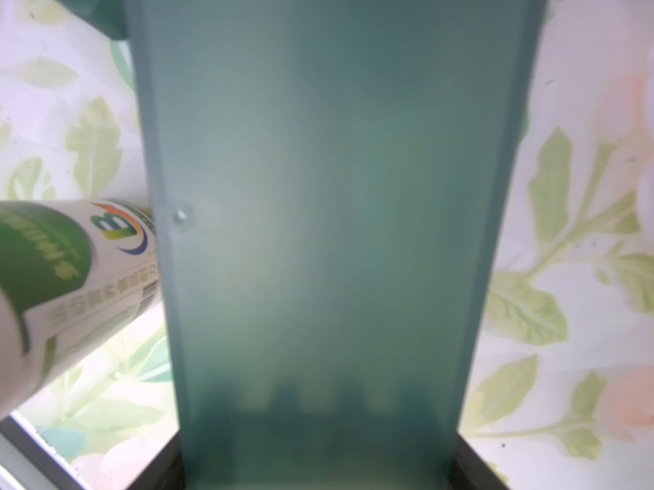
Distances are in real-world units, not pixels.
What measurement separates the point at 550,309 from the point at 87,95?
22.3cm

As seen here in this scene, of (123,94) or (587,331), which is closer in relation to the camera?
(123,94)

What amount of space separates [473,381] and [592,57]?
0.463 feet

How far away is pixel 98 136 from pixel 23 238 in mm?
64

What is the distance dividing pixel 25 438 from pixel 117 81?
172mm

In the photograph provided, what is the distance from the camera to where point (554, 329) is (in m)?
0.140

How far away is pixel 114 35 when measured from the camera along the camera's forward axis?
10.2cm

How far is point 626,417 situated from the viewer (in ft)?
0.499

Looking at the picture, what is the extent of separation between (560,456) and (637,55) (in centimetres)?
18.4

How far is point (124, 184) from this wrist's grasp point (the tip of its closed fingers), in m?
0.115

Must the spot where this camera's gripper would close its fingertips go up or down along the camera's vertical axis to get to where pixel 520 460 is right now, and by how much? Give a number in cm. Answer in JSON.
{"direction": "down", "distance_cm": 5.8}

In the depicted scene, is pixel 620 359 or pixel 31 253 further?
pixel 620 359

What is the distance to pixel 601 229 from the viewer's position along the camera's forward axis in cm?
13.2

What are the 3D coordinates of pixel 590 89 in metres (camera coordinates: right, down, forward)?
(0.108, -0.060, 0.121)

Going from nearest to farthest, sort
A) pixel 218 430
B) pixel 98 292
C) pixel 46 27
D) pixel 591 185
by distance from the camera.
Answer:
pixel 218 430 < pixel 98 292 < pixel 46 27 < pixel 591 185

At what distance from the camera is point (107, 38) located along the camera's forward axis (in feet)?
0.342

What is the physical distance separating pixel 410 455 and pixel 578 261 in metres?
0.128

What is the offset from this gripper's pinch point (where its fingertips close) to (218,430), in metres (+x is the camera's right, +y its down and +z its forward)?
(-0.019, -0.018, -0.038)

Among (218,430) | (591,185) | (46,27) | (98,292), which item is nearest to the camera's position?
(218,430)

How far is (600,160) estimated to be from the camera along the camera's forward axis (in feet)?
0.414

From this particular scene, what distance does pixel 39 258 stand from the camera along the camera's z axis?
64 mm

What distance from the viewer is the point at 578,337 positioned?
0.464 feet

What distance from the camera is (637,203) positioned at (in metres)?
0.131

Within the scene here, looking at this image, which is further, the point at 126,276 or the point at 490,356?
the point at 490,356

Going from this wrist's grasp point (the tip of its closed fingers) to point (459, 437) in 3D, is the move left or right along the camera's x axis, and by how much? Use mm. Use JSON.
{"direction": "right", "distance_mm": 36}

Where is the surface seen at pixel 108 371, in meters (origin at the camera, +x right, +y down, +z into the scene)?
(-0.107, 0.058, 0.127)

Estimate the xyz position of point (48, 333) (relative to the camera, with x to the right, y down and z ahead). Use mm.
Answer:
(-67, 20, 62)
